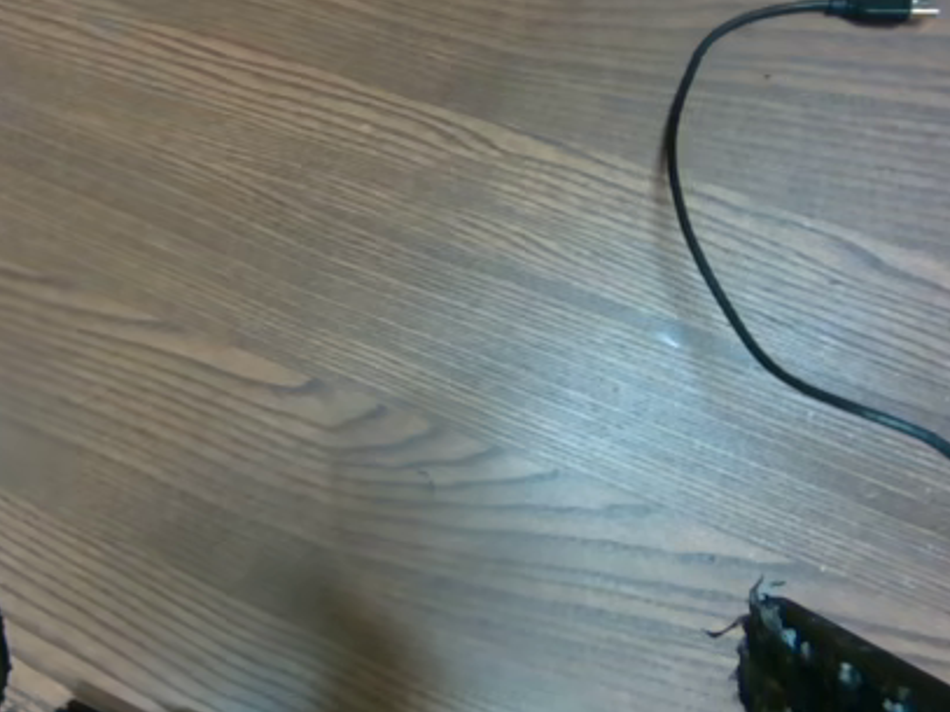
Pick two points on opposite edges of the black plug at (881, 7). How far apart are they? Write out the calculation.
Real size ~ 5.2 cm
Opposite edges: (829, 7), (934, 7)
Size in pixels = 934 - 829 = 105 px
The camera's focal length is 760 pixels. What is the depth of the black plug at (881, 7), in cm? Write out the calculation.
Depth = focal length * real size / size in pixels = 760 * 5.2 / 105 = 37.6 cm
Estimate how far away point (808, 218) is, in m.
0.38
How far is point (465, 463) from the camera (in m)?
0.39
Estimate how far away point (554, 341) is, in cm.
38.9
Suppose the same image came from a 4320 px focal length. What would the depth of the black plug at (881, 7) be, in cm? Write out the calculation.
Depth = focal length * real size / size in pixels = 4320 * 5.2 / 105 = 213.9 cm
